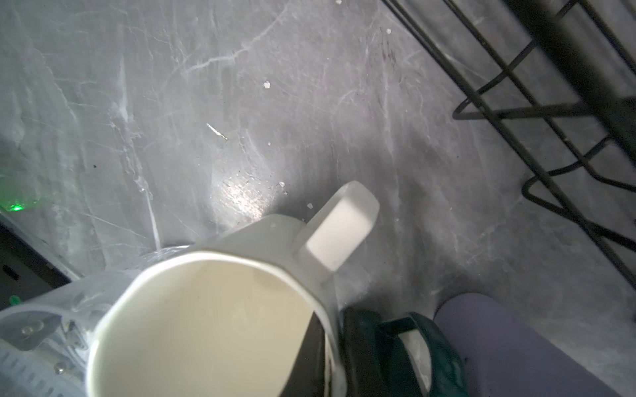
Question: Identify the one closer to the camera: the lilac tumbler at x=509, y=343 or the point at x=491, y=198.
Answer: the lilac tumbler at x=509, y=343

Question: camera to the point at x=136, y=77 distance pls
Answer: ~16.6 cm

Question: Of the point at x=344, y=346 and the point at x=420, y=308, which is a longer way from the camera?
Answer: the point at x=420, y=308

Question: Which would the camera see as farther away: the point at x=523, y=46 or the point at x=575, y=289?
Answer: the point at x=575, y=289

